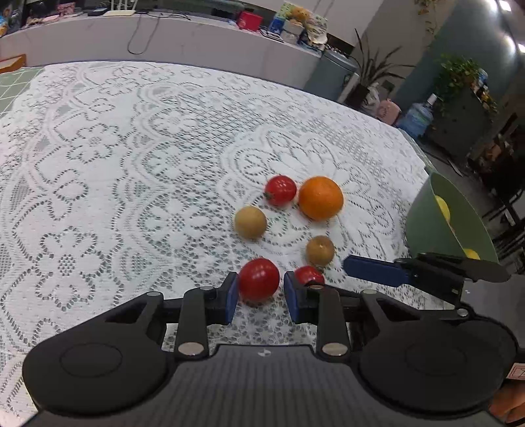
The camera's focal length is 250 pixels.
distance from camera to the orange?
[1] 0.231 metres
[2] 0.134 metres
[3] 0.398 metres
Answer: 1
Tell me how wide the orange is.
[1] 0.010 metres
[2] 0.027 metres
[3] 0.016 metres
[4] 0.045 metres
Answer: 4
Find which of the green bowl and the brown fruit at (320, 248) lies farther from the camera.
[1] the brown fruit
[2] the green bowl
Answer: 2
